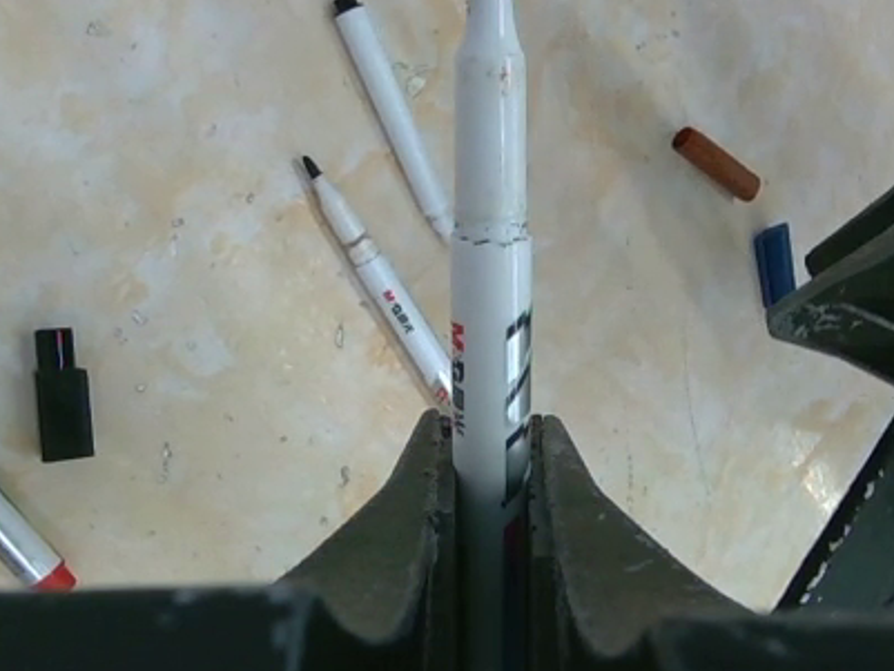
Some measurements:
* **real distance the black cap at x=65, y=404 to the red cap at x=61, y=571:** 42 mm
* **length estimate for the black cap at x=65, y=404:** 33 mm
* **the black cap at x=65, y=404 camera depth:** 217 mm
